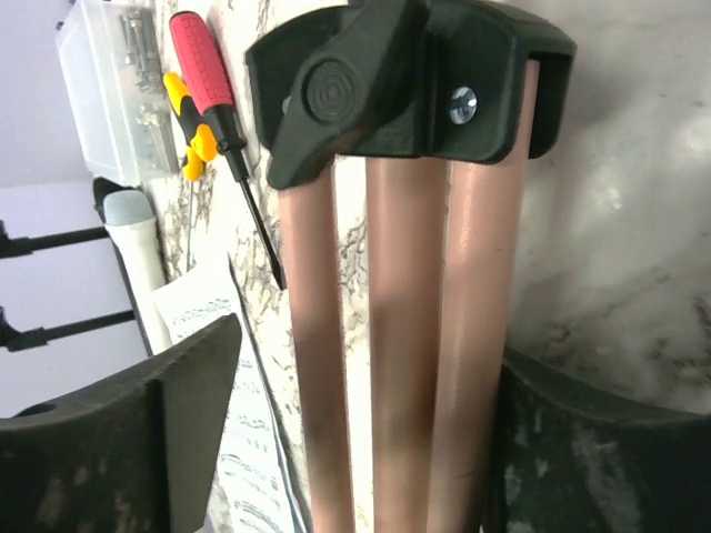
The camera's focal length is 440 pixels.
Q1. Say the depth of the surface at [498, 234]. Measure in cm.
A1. About 7.8 cm

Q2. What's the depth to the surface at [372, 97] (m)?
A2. About 0.068 m

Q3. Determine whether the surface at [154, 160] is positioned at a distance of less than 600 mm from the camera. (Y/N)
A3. Y

